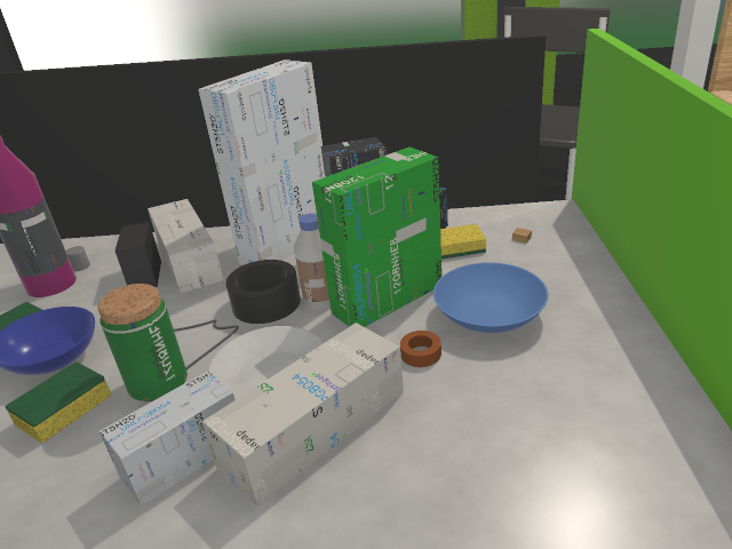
Straight-line distance, the cylinder @ (78, 257) to the sponge @ (462, 241): sixty-five centimetres.
Comparing how far the cylinder @ (78, 257) and the box @ (380, 235) are from the camera, the nearer is the box.
The estimated depth of the sponge @ (462, 241) from the camera is one hundred one centimetres.
Of the two, the point at (100, 257) and the point at (467, 92), the farther is the point at (467, 92).
From the box @ (380, 235) to the point at (241, 381) it is twenty-six centimetres.
Along the viewing axis, the point at (69, 103) lies beyond the point at (430, 263) by fifty-one centimetres.
Measured point to point, the point at (100, 257) and the point at (69, 103) are forty-nine centimetres apart.
Comparing the point at (271, 134) with the point at (241, 381), the object at greater depth is the point at (271, 134).
